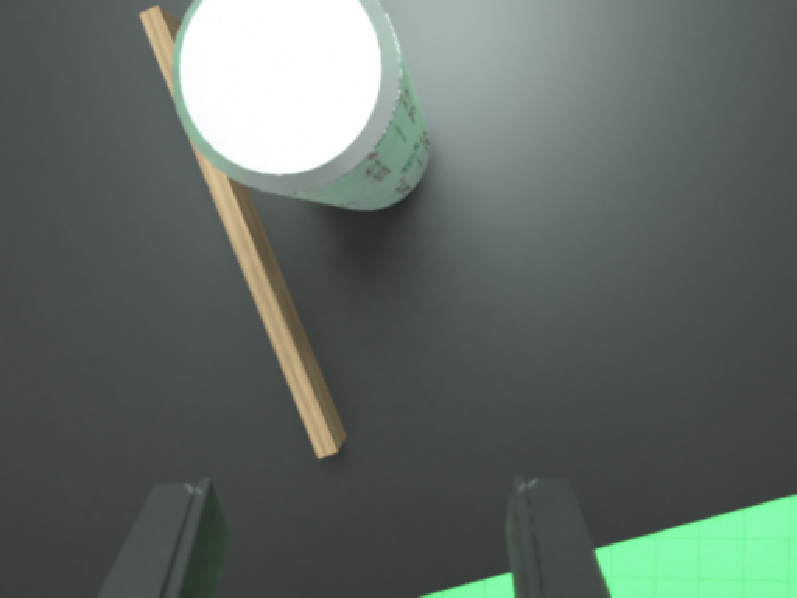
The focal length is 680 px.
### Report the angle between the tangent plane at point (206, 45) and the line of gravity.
90 degrees

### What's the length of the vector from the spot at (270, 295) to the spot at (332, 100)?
0.13 m

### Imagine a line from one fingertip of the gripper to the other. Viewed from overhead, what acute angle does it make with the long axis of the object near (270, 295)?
70 degrees

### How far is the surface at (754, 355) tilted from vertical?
90 degrees

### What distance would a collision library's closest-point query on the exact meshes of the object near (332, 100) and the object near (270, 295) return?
0.03 m

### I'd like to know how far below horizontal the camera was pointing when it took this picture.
82 degrees

